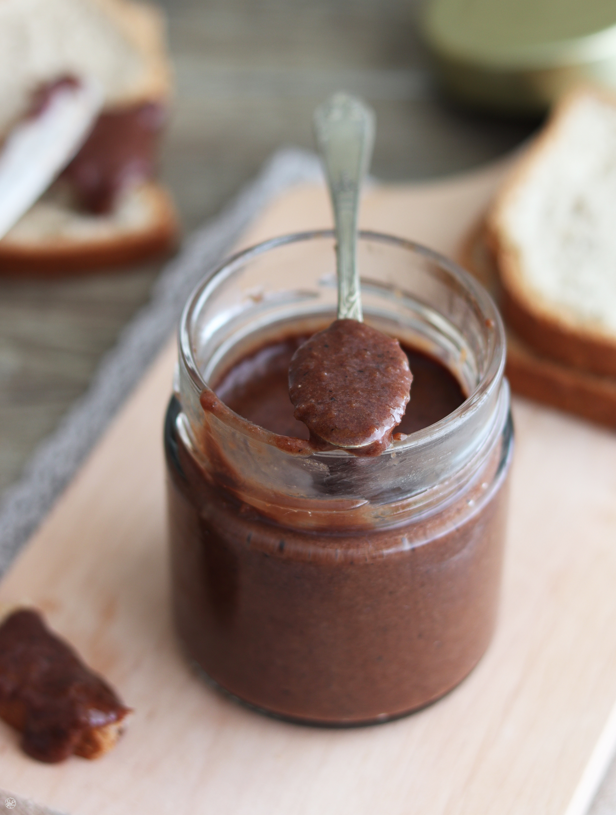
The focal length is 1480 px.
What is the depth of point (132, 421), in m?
0.382
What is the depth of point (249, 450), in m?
0.277
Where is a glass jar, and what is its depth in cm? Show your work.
Location: (337, 520)
Opposite edges: (332, 235), (332, 723)
Apparent size = 723 - 235 = 488 px
Real size: about 9.8 cm
Distance from the camera = focal length * real size / apparent size = 1480 * 9.8 / 488 = 29.7 cm
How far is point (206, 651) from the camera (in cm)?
31.8
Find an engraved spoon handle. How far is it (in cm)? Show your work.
Location: (346, 183)
Opposite edges: (342, 94), (349, 319)
Apparent size = sqrt((349 - 342)^2 + (319 - 94)^2) = 225 px
Real size: about 5.0 cm
Distance from the camera = focal length * real size / apparent size = 1480 * 5.0 / 225 = 32.9 cm
